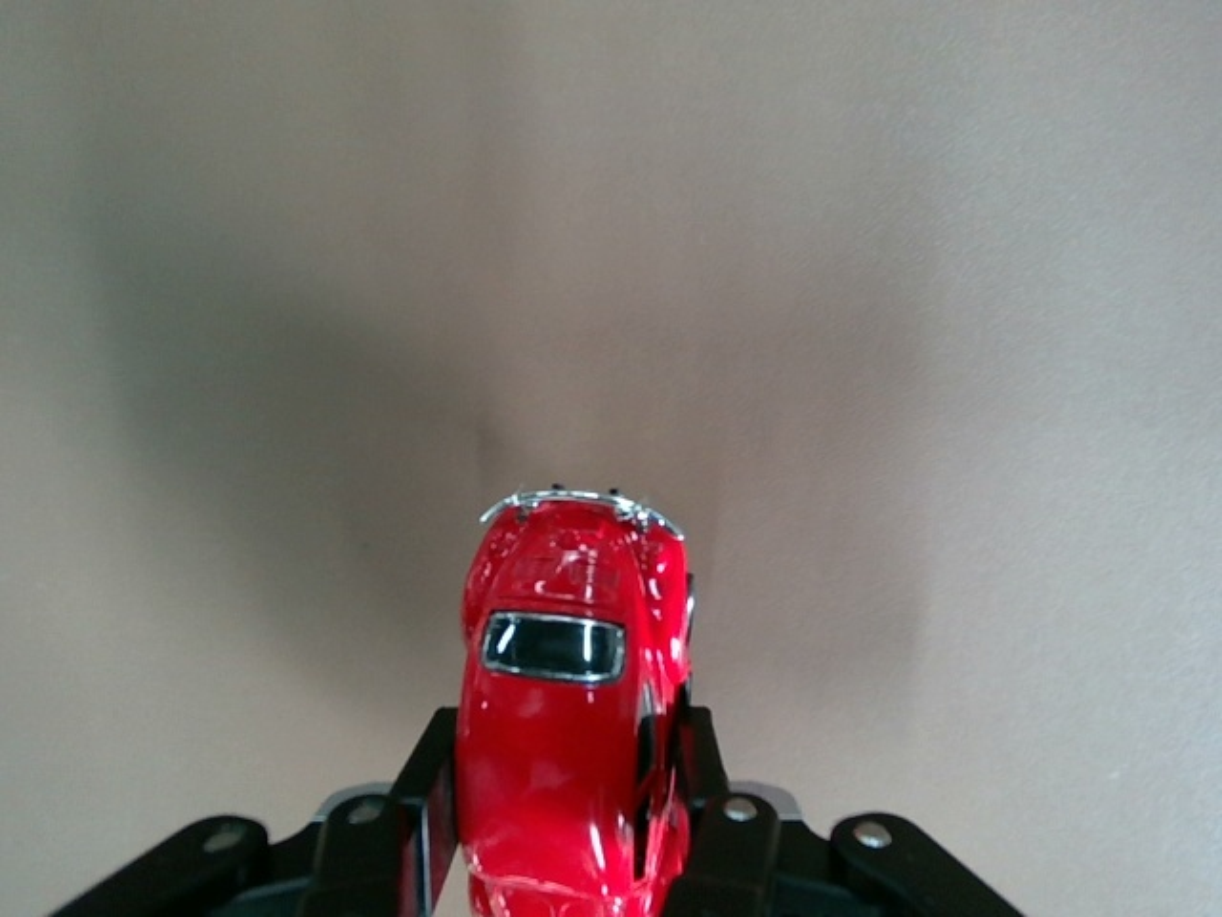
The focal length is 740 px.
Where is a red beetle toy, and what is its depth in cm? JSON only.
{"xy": [579, 587], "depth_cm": 12.8}
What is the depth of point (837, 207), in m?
0.145
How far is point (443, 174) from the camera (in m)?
0.163
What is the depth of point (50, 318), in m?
0.201
